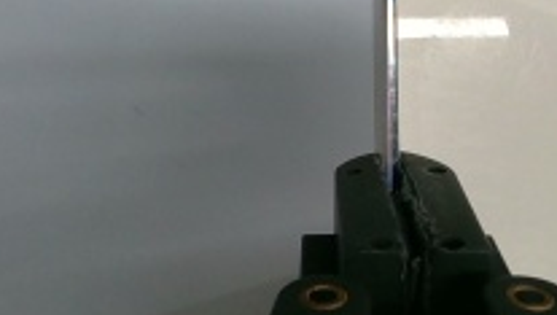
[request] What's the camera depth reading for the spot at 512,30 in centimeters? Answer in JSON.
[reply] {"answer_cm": 16.2}
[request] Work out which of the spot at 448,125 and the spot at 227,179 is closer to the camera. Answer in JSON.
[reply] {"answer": "spot at 448,125"}
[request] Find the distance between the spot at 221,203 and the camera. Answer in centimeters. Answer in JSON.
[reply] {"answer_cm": 22.3}
